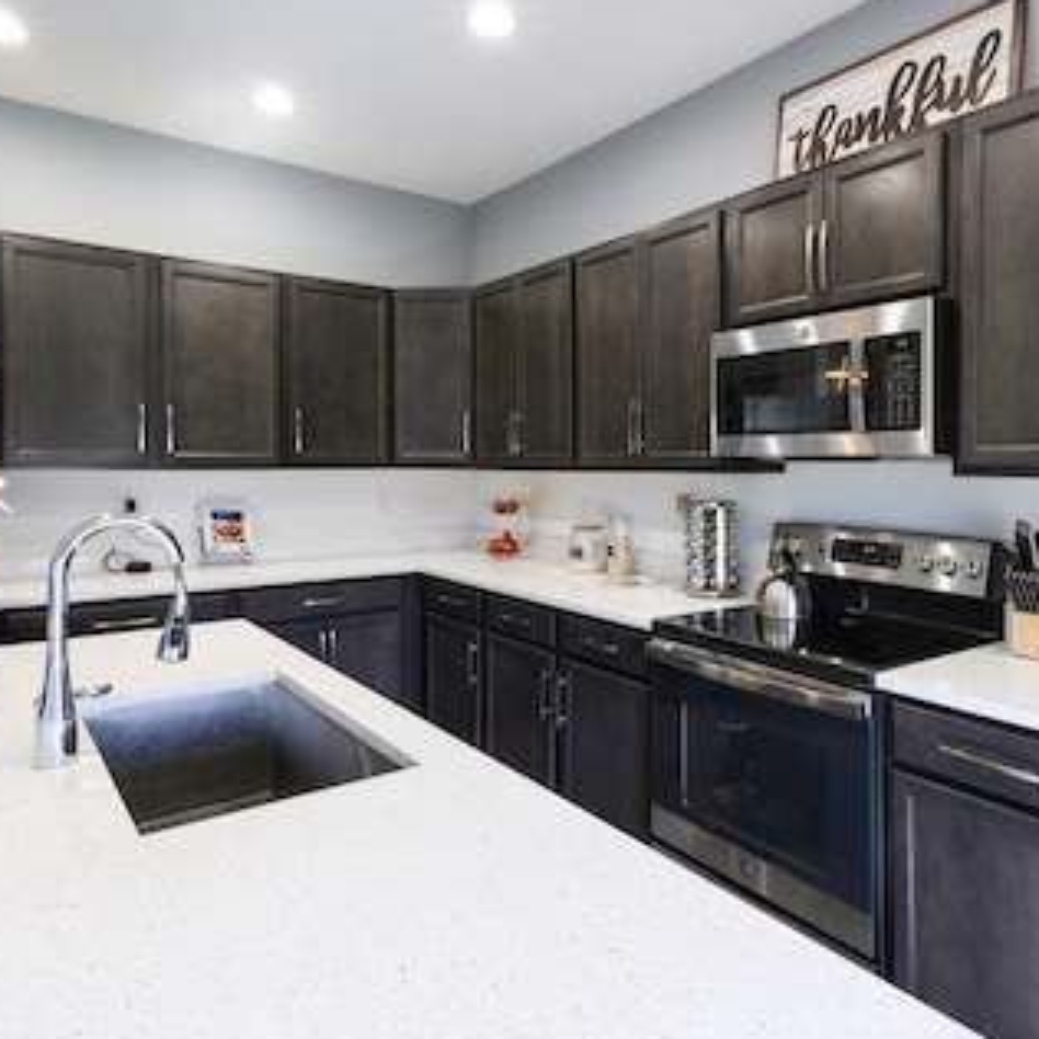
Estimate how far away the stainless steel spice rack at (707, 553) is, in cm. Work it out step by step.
Opposite edges: (710, 498), (713, 598)
Actual size: about 37.4 cm
Size in the image = sqrt((713 - 710)^2 + (598 - 498)^2) = 100 px
Focal length: about 810 px
Distance from the camera = focal length * actual size / size in the image = 810 * 37.4 / 100 = 302.9 cm
